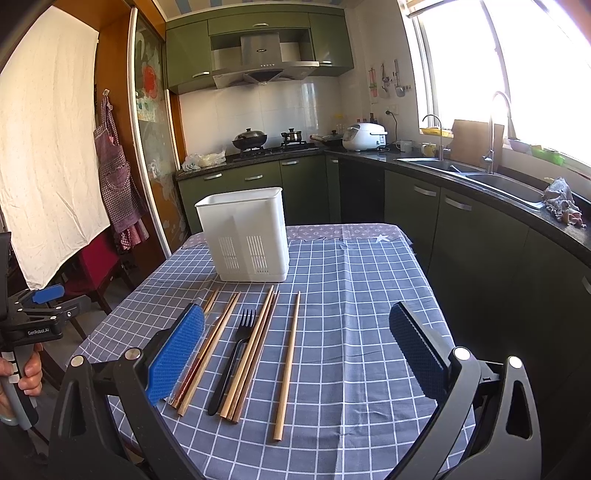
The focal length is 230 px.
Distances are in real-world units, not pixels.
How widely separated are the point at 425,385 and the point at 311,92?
262.9 centimetres

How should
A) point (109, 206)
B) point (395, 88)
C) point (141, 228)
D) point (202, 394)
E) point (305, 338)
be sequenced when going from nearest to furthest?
point (202, 394) < point (305, 338) < point (109, 206) < point (141, 228) < point (395, 88)

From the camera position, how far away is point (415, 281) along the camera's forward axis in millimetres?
353

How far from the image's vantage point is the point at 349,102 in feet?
6.593

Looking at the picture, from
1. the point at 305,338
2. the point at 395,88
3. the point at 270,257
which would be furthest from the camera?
the point at 395,88

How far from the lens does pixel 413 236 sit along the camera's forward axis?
97.5 centimetres

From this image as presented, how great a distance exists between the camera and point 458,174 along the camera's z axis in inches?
28.24

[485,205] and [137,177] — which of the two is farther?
[137,177]

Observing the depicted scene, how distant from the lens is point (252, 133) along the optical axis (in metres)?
1.826

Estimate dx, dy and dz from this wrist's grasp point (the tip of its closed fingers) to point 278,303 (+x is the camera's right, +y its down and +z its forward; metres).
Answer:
(-0.025, 0.060, 0.227)

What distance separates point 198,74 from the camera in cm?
143.1

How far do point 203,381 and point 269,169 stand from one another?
1.776 meters

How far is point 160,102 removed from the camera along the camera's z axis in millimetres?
1358

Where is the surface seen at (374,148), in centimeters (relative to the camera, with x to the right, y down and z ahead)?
(60.0, -70.5, 151.9)

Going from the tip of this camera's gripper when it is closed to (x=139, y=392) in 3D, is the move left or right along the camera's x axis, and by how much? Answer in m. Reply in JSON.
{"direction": "left", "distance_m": 0.049}

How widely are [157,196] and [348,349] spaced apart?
149.6 centimetres

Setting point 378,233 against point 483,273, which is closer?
point 378,233

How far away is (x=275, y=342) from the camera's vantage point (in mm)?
286

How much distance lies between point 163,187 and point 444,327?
1735 millimetres

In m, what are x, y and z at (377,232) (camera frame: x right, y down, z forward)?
(0.208, -0.029, 0.539)

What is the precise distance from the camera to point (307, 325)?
308mm

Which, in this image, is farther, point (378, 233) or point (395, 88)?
point (395, 88)

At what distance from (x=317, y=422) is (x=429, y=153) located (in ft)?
4.929

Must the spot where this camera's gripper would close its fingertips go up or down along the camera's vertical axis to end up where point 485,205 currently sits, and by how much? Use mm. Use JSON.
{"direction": "up", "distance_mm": 159}

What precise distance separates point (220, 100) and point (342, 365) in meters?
2.450

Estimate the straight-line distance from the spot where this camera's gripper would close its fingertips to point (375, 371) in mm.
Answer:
176

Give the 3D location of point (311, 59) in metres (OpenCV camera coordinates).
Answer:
(0.165, -1.755, 1.636)
